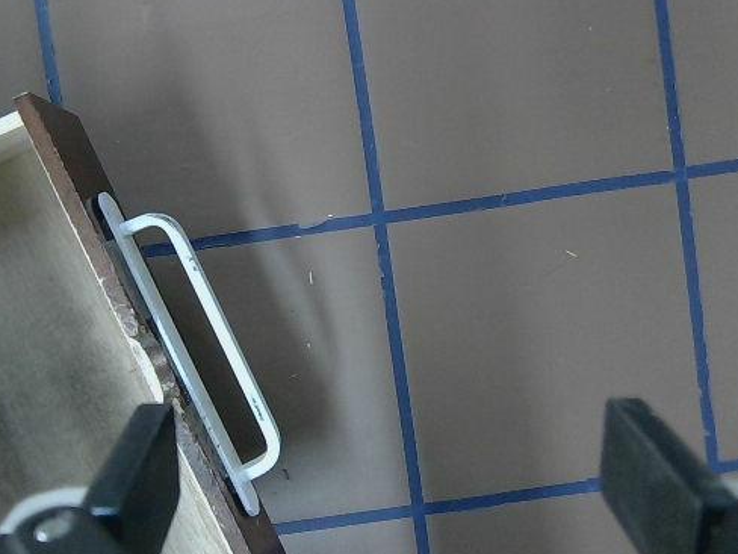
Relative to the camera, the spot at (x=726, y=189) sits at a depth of 55.9 centimetres.
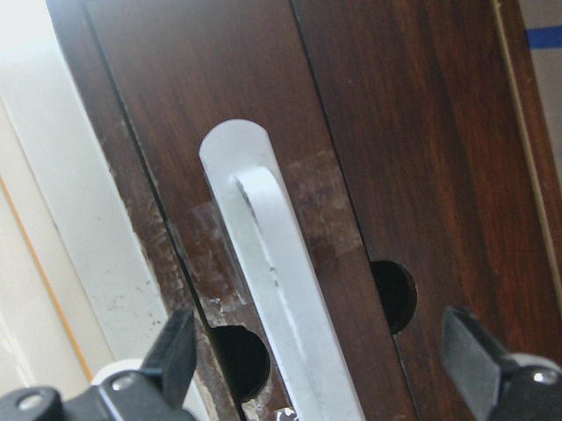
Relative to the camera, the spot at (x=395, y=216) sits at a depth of 19.6 centimetres.
